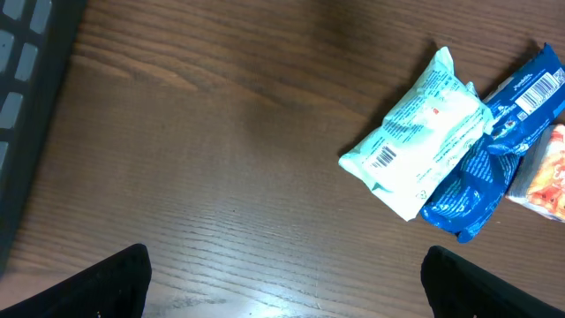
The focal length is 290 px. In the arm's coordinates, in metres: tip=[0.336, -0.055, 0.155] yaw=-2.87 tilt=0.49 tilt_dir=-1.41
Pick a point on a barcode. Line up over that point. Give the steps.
Barcode: pixel (385, 157)
Going straight down, the gripper lands at: (272, 202)
Error right in the image ≈ 0.093 m
Error up in the image ≈ 0.042 m
Image right, in the arm's axes = (cos(yaw), sin(yaw)) = (cos(-2.87), sin(-2.87)) = (-0.963, -0.268)
Image up, in the arm's axes = (-sin(yaw), cos(yaw)) = (0.268, -0.963)
Move = error right · image right + error up · image up = 0.093 · (-0.963, -0.268) + 0.042 · (0.268, -0.963) = (-0.078, -0.065) m
Target = tip + move = (0.336, -0.055) + (-0.078, -0.065) = (0.258, -0.120) m
Distance to move = √((-0.078)² + (-0.065)²) = 0.102 m
Lined up before moving (within 0.02 m)? 0.102 ≥ 0.02, so no
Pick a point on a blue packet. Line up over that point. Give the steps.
Blue packet: pixel (526, 104)
Going straight down, the gripper lands at: (272, 202)
Error right in the image ≈ 0.211 m
Error up in the image ≈ 0.089 m
Image right, in the arm's axes = (cos(yaw), sin(yaw)) = (cos(-2.87), sin(-2.87)) = (-0.963, -0.268)
Image up, in the arm's axes = (-sin(yaw), cos(yaw)) = (0.268, -0.963)
Move = error right · image right + error up · image up = 0.211 · (-0.963, -0.268) + 0.089 · (0.268, -0.963) = (-0.179, -0.142) m
Target = tip + move = (0.336, -0.055) + (-0.179, -0.142) = (0.157, -0.197) m
Distance to move = √((-0.179)² + (-0.142)²) = 0.228 m
Lined up before moving (within 0.02 m)? 0.228 ≥ 0.02, so no
